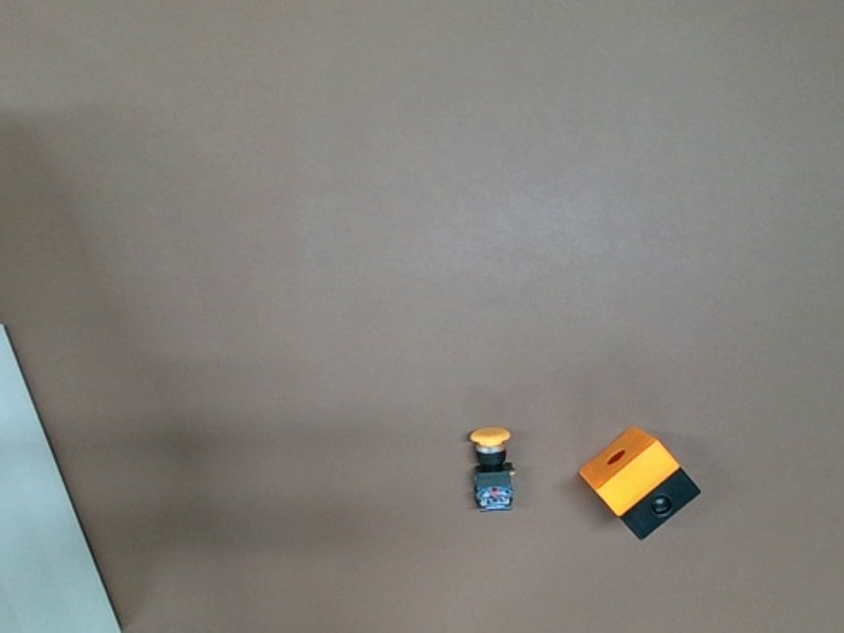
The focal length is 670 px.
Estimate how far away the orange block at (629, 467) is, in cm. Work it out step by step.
Physical span ≈ 7.0 cm
Edge pixels: (599, 494), (659, 443)
Span in pixels = √((659 − 599)² + (494 − 443)²) = 79 px
Depth = focal length × physical span / span in pixels = 670 × 7.0 / 79 = 59.4 cm
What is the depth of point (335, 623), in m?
0.708
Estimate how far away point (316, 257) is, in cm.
64.3
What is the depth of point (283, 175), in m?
0.630
